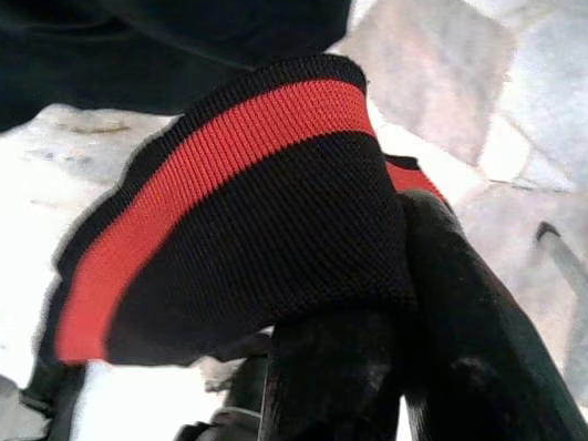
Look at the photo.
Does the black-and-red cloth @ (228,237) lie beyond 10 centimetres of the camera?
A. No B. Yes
A
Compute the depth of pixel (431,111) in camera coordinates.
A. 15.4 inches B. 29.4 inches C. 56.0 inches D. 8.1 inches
B
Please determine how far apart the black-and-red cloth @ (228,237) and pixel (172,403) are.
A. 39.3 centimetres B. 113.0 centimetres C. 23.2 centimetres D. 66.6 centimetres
D
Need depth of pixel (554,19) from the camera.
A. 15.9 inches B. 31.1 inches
B
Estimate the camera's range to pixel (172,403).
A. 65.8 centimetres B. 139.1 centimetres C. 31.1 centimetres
A
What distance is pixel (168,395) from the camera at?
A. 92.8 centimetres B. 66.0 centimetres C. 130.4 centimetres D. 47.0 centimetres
B
